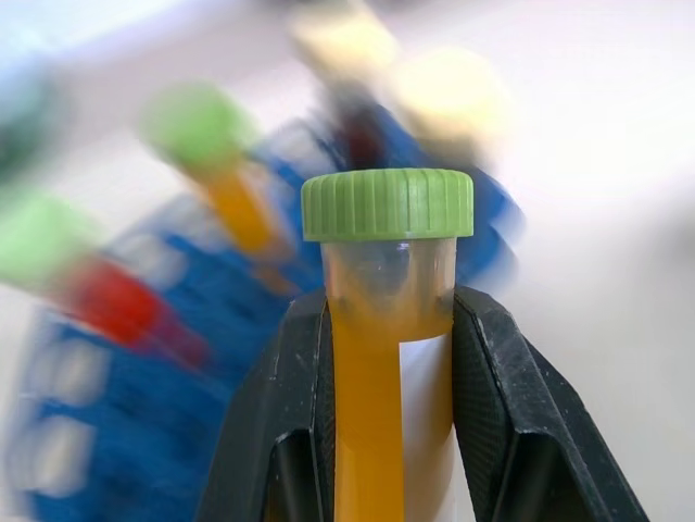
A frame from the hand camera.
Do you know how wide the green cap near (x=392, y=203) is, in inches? 0.5
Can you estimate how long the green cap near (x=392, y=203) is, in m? 0.032
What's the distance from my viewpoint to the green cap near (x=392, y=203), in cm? 7.3
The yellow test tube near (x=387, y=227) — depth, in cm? 7.3
